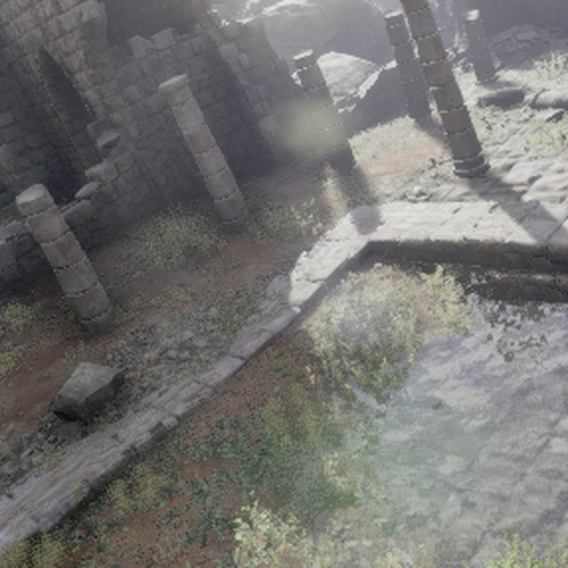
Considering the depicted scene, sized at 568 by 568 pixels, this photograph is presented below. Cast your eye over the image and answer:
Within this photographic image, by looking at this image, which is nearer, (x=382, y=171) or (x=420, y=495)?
(x=420, y=495)

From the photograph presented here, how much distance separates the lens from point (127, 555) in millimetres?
7399

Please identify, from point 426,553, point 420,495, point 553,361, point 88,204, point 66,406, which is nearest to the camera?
point 426,553

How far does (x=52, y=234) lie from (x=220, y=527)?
18.9 feet

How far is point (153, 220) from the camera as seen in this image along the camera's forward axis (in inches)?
566

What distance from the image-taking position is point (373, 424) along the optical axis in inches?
312

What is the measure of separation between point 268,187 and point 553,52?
1014cm

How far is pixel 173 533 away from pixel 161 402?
229cm

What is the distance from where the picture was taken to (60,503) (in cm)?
831

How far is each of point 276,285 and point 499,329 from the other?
13.5 feet

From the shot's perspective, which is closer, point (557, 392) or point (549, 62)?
point (557, 392)

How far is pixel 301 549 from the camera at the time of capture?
6678 millimetres

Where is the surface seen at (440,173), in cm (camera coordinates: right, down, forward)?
(342, -245, 1330)

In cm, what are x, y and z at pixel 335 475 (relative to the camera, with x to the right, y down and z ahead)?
(61, 209, 738)

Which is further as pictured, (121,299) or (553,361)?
(121,299)

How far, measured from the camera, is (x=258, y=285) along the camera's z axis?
11.4 metres

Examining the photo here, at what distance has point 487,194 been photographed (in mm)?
11558

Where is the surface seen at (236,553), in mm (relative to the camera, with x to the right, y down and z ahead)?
(-443, 2661, 6864)

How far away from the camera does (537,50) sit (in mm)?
19651

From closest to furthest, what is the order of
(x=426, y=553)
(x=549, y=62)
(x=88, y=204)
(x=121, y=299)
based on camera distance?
(x=426, y=553) → (x=121, y=299) → (x=88, y=204) → (x=549, y=62)

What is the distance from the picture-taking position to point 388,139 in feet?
54.3

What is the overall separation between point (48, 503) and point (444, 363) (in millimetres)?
5186

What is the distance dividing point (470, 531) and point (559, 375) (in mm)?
2258
